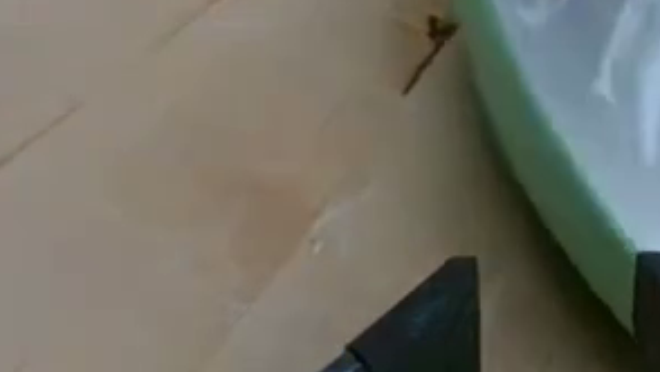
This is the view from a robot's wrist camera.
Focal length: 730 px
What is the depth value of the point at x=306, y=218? 0.143 m
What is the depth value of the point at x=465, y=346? 0.089 m
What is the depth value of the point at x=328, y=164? 0.152 m
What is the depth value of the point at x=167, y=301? 0.124 m
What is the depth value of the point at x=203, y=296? 0.127 m
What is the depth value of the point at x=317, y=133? 0.154 m
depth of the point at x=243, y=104 0.149 m
